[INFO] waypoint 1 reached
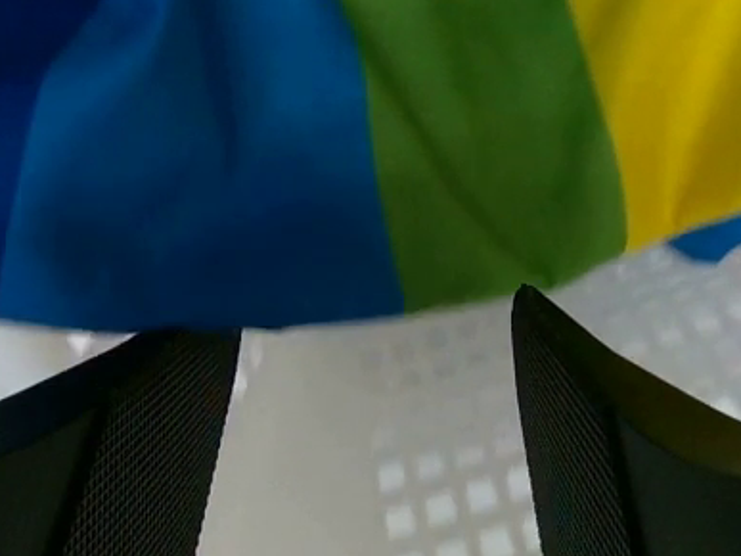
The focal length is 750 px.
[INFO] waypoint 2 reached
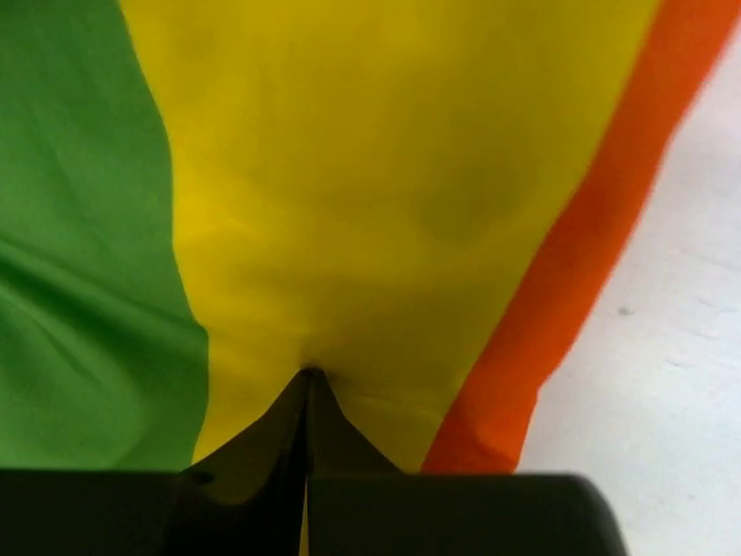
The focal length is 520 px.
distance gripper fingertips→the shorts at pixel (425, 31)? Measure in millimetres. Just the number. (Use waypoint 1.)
55
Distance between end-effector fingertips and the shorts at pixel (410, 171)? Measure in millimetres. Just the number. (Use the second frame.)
67
